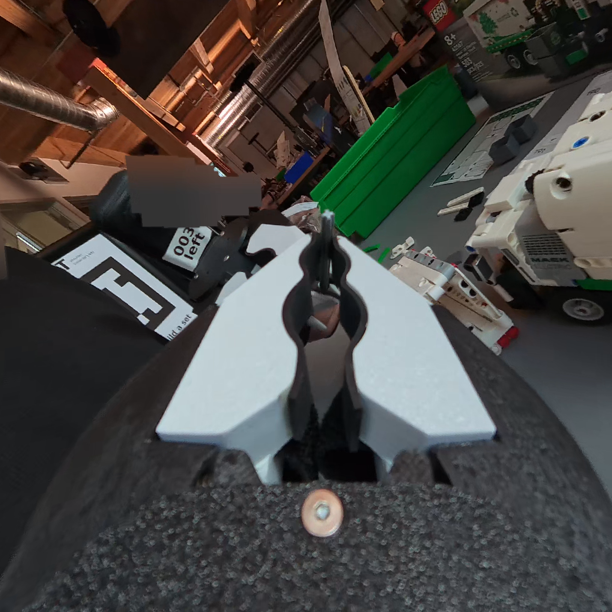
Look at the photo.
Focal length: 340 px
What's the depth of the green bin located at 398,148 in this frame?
516 mm
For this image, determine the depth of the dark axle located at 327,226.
126 mm
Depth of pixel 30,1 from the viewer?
2917 mm
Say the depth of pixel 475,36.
396 mm
